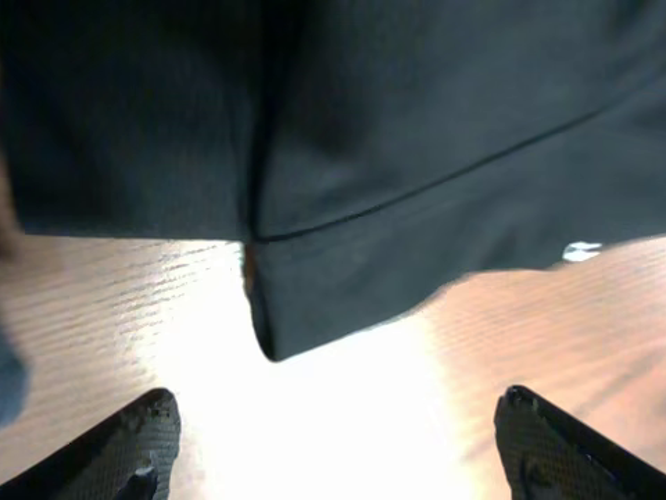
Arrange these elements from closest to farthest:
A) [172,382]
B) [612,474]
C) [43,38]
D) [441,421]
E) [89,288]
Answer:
[612,474] → [43,38] → [89,288] → [172,382] → [441,421]

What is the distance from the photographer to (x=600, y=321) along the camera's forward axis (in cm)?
22.2

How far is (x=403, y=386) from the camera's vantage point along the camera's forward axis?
19.9 centimetres

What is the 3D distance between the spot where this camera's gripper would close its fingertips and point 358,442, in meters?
0.120

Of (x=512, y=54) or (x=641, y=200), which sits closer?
(x=512, y=54)

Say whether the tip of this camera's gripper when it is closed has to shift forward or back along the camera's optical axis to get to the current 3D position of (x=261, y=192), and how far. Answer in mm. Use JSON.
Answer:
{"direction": "forward", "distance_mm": 45}

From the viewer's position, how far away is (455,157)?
152 mm

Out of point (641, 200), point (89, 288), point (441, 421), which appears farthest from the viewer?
point (441, 421)

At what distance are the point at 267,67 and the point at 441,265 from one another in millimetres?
94

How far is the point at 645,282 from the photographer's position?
222mm

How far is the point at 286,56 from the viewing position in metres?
0.132

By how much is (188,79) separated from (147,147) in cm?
2.3

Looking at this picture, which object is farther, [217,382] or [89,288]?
[217,382]

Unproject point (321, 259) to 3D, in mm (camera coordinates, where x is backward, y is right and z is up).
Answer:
(-151, -4, -3)

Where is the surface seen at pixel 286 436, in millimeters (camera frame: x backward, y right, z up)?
(-189, -20, -79)

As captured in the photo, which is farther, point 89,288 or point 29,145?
point 89,288

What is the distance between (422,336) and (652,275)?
0.128 m

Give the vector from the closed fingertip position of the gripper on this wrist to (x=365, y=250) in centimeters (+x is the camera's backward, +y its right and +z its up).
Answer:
(-6.0, 1.1, 3.4)

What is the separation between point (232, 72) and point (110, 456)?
0.105 meters

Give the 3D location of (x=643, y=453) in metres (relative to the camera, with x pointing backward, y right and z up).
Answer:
(-0.274, 0.192, -0.126)

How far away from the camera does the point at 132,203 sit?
0.135m

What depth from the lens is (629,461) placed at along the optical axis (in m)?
0.061

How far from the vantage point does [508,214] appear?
0.171 metres

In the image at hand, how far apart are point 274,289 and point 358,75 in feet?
0.239

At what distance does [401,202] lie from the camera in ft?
0.495

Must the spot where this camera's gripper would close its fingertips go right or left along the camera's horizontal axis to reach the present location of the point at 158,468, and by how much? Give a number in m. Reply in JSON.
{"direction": "left", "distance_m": 0.035}

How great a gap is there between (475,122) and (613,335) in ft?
0.496
